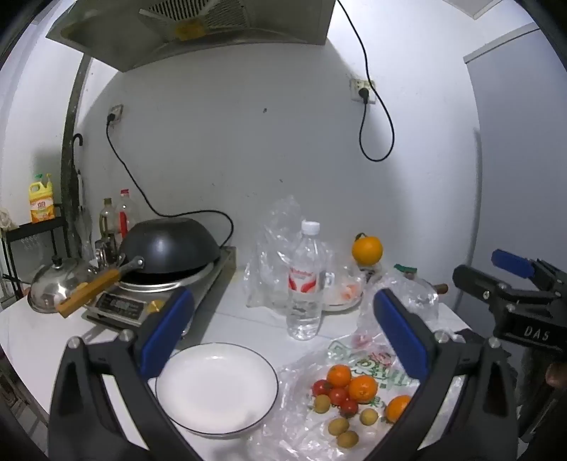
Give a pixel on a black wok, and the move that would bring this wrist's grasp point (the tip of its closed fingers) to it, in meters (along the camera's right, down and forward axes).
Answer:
(170, 245), offset (-0.263, 0.003, 0.332)

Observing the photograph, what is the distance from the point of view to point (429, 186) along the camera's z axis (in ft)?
2.153

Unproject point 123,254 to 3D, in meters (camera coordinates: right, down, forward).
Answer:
(-0.386, 0.062, 0.425)

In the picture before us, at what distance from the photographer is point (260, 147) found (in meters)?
0.663

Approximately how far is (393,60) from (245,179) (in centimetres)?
74.1

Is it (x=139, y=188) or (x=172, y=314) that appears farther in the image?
(x=139, y=188)

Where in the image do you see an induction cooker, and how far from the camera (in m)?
[141, 301], 0.342 m

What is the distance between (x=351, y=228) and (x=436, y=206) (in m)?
0.366

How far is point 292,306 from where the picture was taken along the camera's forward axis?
380 mm

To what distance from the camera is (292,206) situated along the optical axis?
53.5 centimetres

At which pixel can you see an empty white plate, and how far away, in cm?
[216,385], 25.3 cm

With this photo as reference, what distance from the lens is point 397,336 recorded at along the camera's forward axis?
3.15 inches

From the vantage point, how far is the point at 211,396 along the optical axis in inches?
9.10

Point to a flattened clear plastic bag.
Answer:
(301, 418)

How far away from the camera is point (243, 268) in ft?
2.417

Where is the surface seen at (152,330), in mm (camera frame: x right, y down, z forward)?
(-53, 42, 71)

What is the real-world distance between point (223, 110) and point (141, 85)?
1.425 feet

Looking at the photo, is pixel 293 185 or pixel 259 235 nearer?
pixel 259 235

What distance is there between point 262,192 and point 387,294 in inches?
24.51

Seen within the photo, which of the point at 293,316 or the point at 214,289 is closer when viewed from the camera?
the point at 293,316

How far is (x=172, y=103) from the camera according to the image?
2.086 ft

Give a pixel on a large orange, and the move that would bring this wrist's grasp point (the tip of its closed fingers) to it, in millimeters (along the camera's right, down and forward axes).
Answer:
[367,250], offset (249, 27, 467)

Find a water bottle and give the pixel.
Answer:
(306,284)
